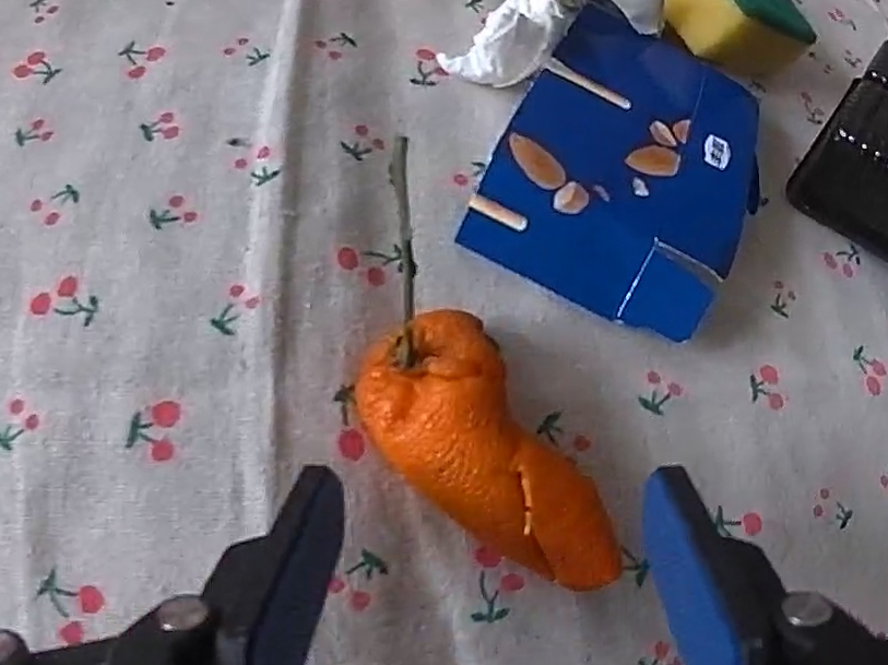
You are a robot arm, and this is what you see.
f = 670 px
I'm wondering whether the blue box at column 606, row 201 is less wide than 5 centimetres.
no
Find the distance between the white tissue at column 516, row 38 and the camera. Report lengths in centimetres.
It's 17.9 centimetres away.
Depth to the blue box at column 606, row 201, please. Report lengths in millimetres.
I'd estimate 166 millimetres.
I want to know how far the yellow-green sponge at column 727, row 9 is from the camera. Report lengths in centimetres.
That's 19.4 centimetres.
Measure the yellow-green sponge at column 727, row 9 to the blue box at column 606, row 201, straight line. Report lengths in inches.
Best guess: 3.6 inches.
